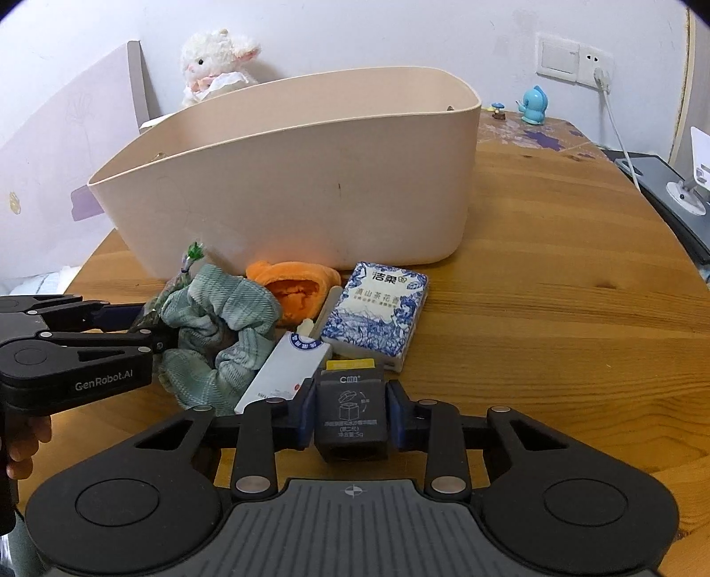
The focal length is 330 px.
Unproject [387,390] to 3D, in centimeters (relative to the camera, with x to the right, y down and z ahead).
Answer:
(1.3, 3.2, 13.2)

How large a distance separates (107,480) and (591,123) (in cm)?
81.5

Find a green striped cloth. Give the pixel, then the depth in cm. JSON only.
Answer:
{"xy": [222, 319], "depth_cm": 18.6}

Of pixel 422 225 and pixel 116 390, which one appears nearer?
pixel 116 390

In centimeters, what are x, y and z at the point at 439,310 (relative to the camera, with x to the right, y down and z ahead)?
(5.7, -0.2, 21.8)

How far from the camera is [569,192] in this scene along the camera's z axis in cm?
30.1

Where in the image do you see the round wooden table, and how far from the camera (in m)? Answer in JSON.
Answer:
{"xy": [555, 311], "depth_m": 0.204}

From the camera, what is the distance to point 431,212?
195 millimetres

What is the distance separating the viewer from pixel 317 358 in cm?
18.4

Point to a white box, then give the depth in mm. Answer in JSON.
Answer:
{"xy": [283, 368], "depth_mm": 183}

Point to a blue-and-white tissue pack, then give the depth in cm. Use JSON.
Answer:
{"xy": [378, 311], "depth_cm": 19.3}

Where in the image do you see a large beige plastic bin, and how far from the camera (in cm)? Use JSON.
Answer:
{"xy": [311, 178], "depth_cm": 17.3}

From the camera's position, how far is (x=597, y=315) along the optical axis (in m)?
0.196

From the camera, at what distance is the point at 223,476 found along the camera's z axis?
0.146 metres

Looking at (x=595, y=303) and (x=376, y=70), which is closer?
(x=595, y=303)

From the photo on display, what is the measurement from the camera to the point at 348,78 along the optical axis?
0.287m

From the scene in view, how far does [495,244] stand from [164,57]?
75.1cm

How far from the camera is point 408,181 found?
0.176m

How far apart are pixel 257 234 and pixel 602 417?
0.248 m

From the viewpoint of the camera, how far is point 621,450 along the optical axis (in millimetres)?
134

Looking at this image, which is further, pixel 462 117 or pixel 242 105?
pixel 242 105

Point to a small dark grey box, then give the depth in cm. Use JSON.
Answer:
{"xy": [349, 412], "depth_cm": 12.7}

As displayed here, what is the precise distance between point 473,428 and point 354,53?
0.641 m
